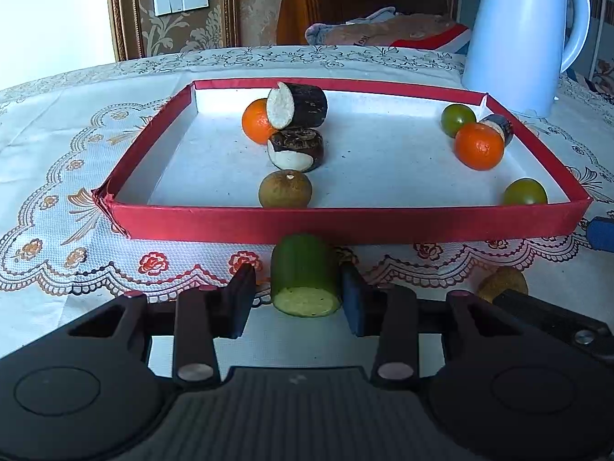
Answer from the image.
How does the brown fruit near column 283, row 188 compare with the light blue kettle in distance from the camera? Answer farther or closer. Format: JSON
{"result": "closer"}

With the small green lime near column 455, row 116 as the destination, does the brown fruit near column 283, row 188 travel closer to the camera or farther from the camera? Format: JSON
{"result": "farther"}

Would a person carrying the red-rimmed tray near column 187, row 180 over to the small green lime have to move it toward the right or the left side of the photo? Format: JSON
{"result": "right"}

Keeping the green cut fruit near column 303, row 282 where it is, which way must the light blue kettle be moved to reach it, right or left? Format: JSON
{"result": "left"}

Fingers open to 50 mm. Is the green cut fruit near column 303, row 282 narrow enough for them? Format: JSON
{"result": true}

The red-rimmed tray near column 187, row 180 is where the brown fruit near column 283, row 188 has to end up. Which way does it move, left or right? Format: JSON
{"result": "left"}

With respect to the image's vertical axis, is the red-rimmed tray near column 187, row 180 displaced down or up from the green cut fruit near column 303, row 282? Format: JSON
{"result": "up"}

